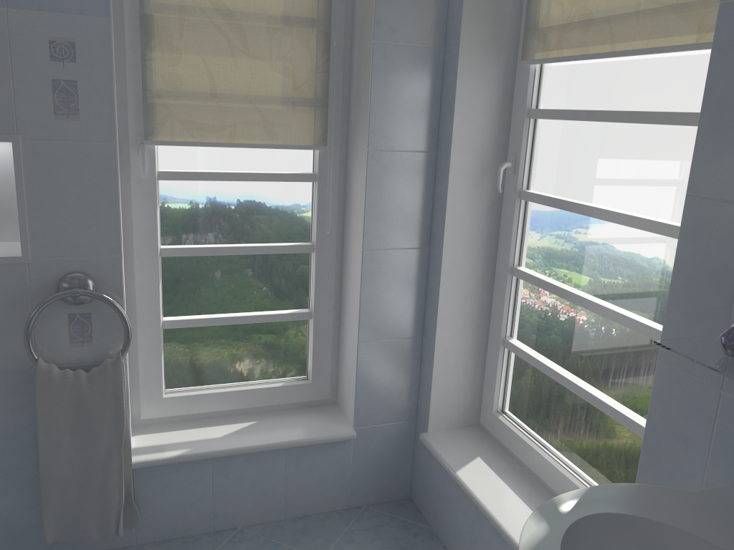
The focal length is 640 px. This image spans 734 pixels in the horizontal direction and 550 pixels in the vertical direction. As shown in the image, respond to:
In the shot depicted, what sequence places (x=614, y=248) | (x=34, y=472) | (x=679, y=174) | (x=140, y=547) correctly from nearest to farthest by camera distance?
(x=679, y=174) < (x=614, y=248) < (x=34, y=472) < (x=140, y=547)

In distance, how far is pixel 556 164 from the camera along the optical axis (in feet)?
6.19

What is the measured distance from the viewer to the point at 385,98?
2047 mm

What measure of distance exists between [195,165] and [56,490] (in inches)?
43.4

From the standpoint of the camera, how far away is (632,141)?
1598 millimetres

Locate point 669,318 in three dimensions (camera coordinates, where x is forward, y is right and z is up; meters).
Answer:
(1.24, 0.59, -0.08)

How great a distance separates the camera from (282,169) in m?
2.20

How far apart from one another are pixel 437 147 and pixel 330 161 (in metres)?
0.38

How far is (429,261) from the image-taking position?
2249 mm

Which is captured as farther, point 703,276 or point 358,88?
point 358,88

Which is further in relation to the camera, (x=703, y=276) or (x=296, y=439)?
(x=296, y=439)

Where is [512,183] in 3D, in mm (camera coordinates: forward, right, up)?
(2079, 477, 299)

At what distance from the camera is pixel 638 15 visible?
1520mm

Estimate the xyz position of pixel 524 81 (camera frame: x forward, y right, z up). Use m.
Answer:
(2.00, 0.49, 0.61)

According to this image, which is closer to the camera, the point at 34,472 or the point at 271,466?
the point at 34,472

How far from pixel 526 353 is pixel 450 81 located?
91 centimetres

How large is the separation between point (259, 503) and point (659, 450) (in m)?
1.46

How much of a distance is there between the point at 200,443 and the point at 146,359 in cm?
34

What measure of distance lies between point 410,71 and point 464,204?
465 mm

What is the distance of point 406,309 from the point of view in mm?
2269

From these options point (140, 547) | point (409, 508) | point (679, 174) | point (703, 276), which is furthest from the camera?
point (409, 508)

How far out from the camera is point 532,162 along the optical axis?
78.6 inches

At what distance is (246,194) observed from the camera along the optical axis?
218 cm
